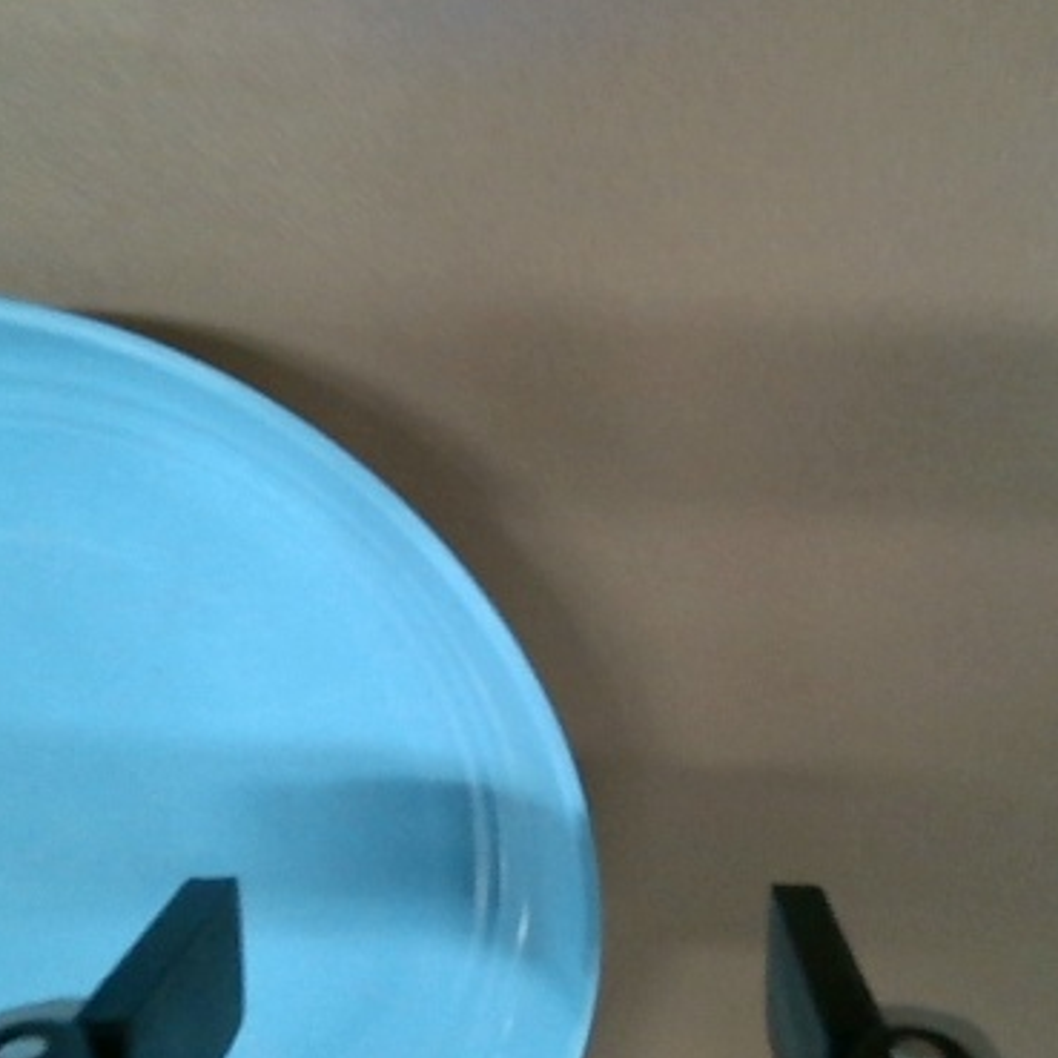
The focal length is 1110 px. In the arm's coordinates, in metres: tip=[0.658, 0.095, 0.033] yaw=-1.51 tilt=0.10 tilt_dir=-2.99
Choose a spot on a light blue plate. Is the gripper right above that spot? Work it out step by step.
Light blue plate: pixel (47, 635)
Spot straight below the gripper: (518, 864)
Offset right in the image ≈ -0.076 m
Offset up in the image ≈ 0.039 m
Image right, in the arm's axes = (cos(yaw), sin(yaw)) = (cos(-1.51), sin(-1.51)) = (0.061, -0.998)
Image up, in the arm's axes = (-sin(yaw), cos(yaw)) = (0.998, 0.061)
Move = offset right × image right + offset up × image up = -0.076 × (0.061, -0.998) + 0.039 × (0.998, 0.061) = (0.034, 0.078) m
Goal = tip + move = (0.658, 0.095) + (0.034, 0.078) = (0.692, 0.173) m
Distance to move = √(0.034² + 0.078²) = 0.085 m
Lined up (within 0.02 m)? 0.085 ≥ 0.02, so no
